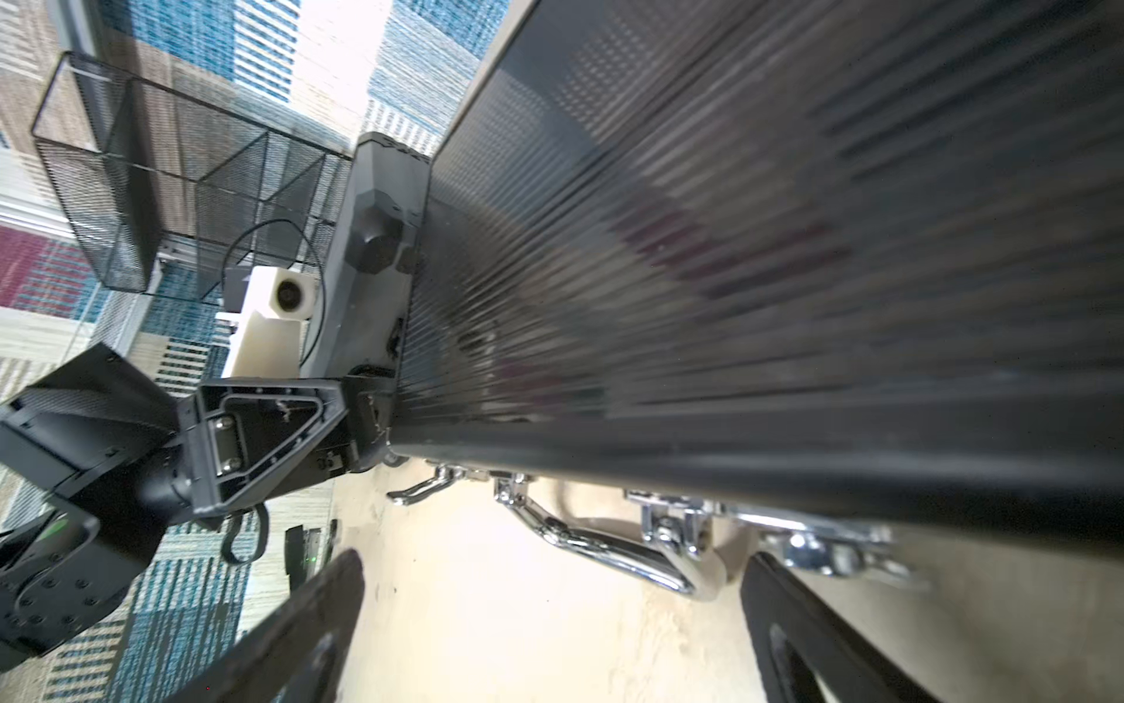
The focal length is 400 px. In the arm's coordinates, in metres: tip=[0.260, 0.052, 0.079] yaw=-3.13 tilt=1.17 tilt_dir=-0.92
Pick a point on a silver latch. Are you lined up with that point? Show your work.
Silver latch: at (670, 526)
Where the gripper would land, going straight down: (682, 562)
Offset right in the image ≈ 0.005 m (measured in the arm's xy plane; from this camera angle, the point appears left of the landing spot)
Offset up in the image ≈ 0.010 m
Image right, in the arm's axes = (cos(yaw), sin(yaw)) = (cos(-3.13), sin(-3.13)) = (-1.000, -0.012)
Image up, in the arm's axes = (-sin(yaw), cos(yaw)) = (0.012, -1.000)
Move = offset right * image right + offset up * image up = 0.005 * (-1.000, -0.012) + 0.010 * (0.012, -1.000) = (-0.005, -0.010) m
Goal = tip + move = (0.260, 0.052) + (-0.005, -0.010) = (0.255, 0.042) m
Length of the move = sqrt((-0.005)^2 + (-0.010)^2) = 0.011 m
Lined up (within 0.02 m)? 0.011 < 0.02, so yes
